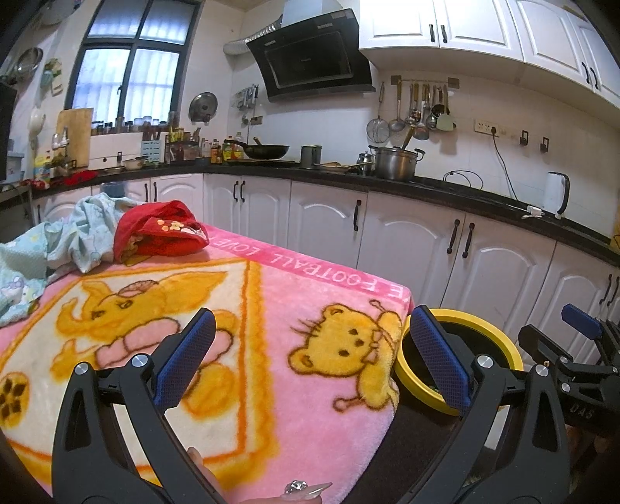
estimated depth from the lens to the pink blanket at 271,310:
342 millimeters.
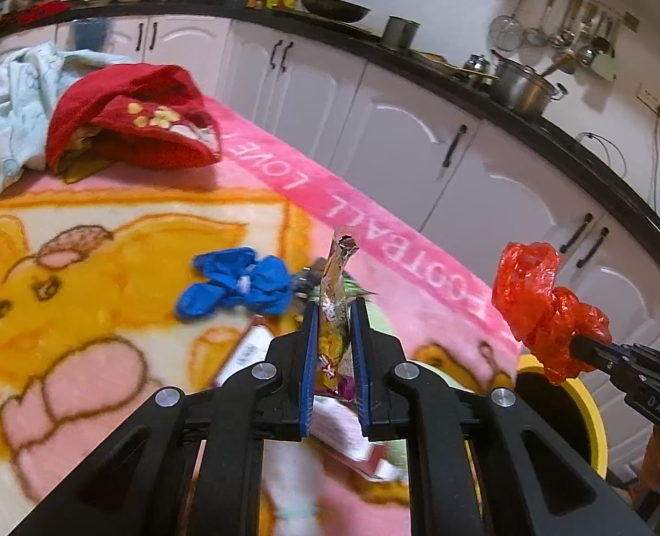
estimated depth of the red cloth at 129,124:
244 millimeters.
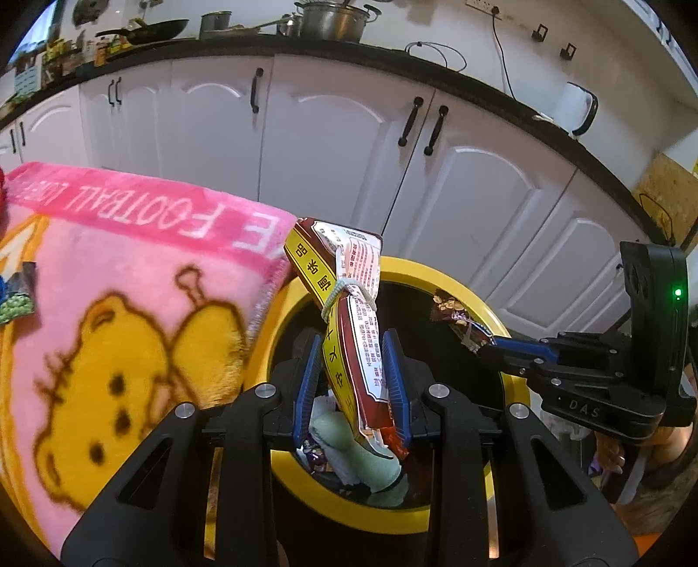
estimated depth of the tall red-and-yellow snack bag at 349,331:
107 millimeters.
